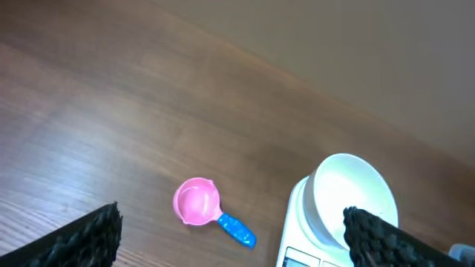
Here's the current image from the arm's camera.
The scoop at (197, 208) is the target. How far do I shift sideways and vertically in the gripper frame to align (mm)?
left: 69mm, then down: 217mm
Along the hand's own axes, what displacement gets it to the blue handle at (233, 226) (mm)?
left: 7mm, then down: 239mm, then forward: 217mm
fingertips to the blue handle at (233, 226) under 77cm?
yes
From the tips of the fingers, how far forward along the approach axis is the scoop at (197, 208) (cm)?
23.7cm
